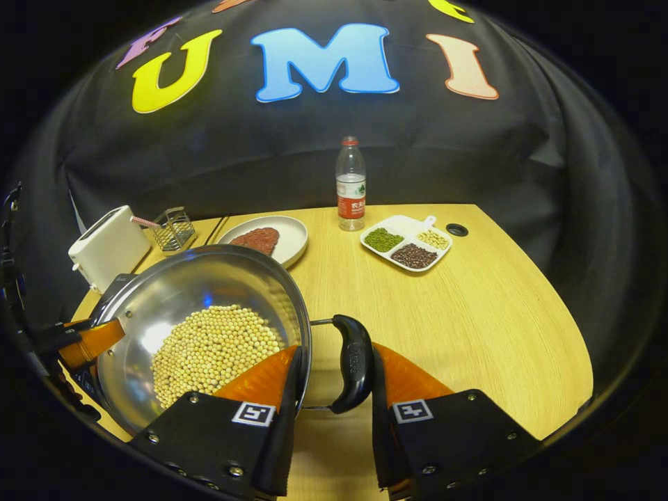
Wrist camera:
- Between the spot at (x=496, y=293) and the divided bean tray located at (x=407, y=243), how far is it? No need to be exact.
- 20 cm
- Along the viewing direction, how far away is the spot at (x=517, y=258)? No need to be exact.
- 36 cm
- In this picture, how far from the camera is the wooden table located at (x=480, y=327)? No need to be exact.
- 26 cm
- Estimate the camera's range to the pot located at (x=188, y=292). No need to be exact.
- 22 cm
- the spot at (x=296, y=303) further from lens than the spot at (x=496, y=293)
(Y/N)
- N
